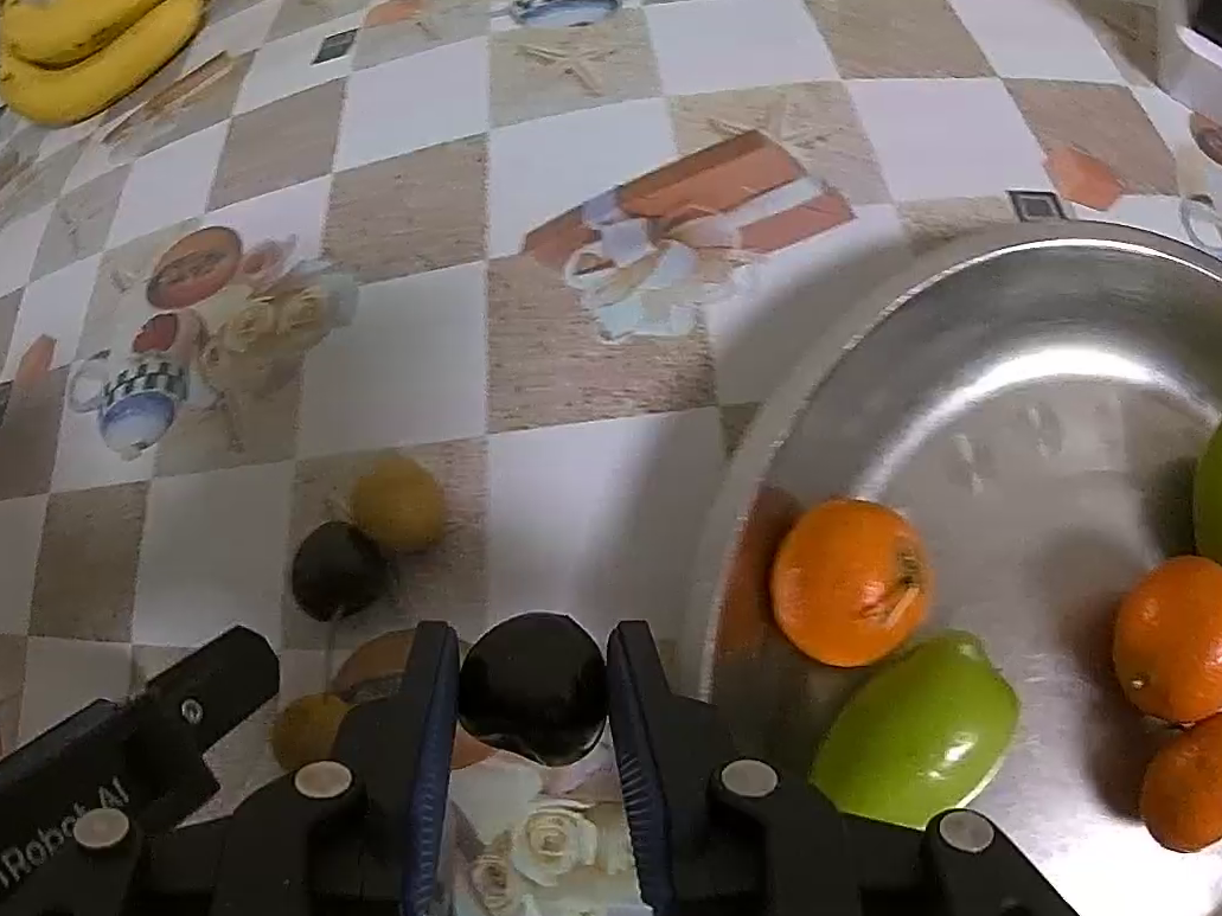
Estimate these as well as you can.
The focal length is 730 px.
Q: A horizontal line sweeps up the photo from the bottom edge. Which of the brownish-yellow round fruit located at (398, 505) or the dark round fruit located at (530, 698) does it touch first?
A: The dark round fruit.
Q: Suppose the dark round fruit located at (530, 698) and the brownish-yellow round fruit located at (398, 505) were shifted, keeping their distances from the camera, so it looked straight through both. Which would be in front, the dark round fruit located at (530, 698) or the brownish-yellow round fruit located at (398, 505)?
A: The dark round fruit.
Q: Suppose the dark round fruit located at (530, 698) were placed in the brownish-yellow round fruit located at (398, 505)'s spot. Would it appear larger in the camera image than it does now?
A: No.
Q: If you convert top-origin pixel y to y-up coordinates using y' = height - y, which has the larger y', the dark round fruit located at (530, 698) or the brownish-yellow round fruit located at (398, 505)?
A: The brownish-yellow round fruit.
